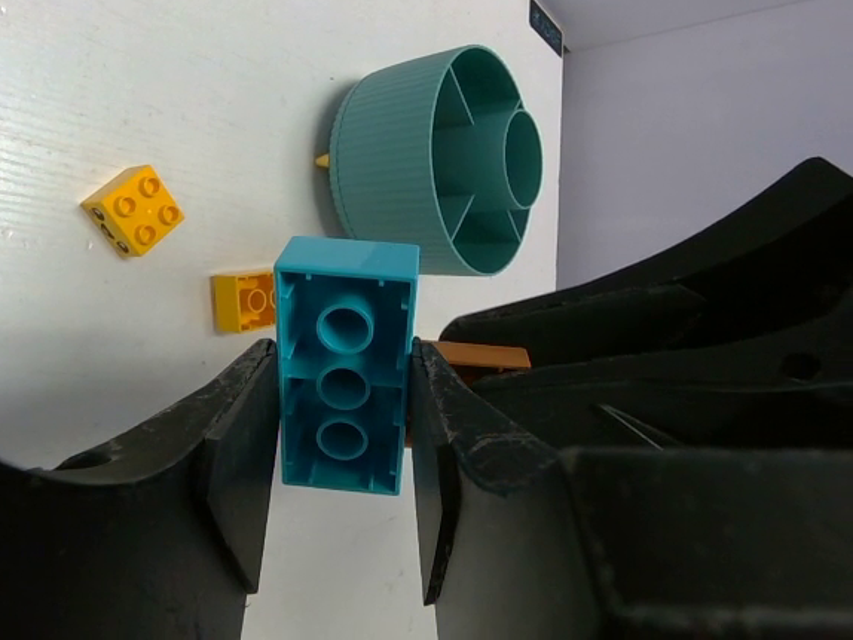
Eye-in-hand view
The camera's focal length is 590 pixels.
With +z pointing forward from the camera, does the cyan lego seen at (345, 291) have the greater z coordinate compared with the yellow lego seen at (134, 210)?
=> no
If the camera photo were rotated 180 degrees, which side of the cyan lego seen at (345, 291) would the yellow lego seen at (134, 210) appear on: right or left?
=> right
Which edge of the image, right or left, should be trimmed inward to remove the yellow lego seen at (134, 210) while keeping the cyan lego seen at (345, 291)?
=> left
Would the lens need a longer focus distance for the yellow lego seen at (134, 210) than for the cyan lego seen at (345, 291)?
=> yes
